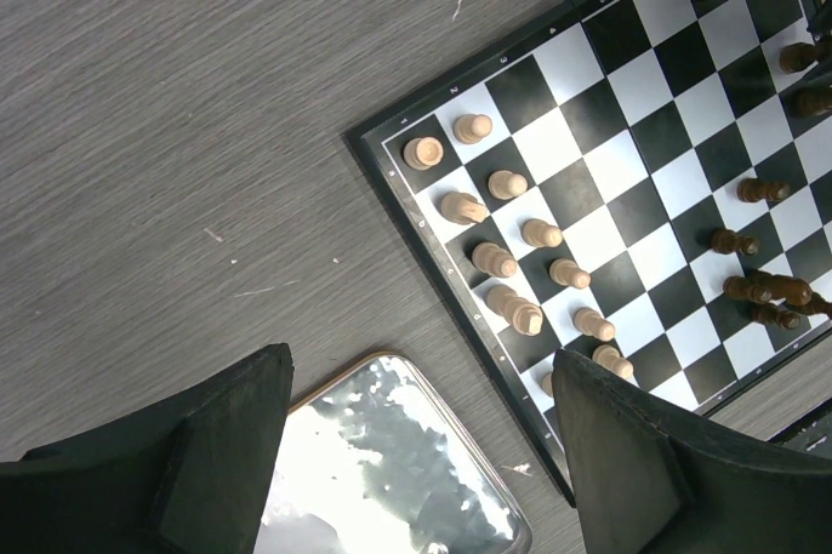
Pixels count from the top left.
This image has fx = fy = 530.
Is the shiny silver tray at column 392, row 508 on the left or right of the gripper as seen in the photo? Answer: left
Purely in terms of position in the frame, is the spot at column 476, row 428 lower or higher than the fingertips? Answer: lower
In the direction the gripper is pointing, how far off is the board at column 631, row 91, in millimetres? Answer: ~196 mm
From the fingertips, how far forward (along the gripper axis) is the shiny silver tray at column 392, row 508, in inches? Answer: ~1.2 in
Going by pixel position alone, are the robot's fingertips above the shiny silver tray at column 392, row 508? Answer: yes
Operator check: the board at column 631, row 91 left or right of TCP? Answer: right
